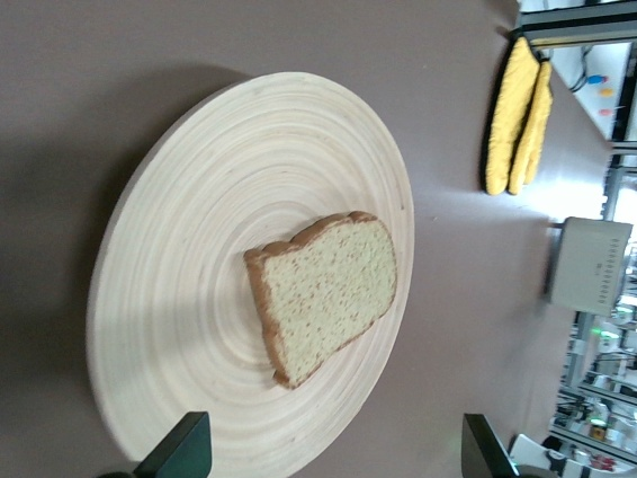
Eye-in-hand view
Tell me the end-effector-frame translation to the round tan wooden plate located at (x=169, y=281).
Left: 10.3 centimetres; up: 5.1 centimetres; forward: 9.4 centimetres.
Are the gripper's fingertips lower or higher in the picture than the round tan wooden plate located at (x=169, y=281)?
Lower.
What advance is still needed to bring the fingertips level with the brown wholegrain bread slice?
Approximately 19.6 centimetres.
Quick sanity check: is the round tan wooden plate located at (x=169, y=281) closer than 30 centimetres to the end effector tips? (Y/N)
Y.
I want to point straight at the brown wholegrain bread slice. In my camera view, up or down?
Up.
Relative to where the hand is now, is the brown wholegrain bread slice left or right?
Left.
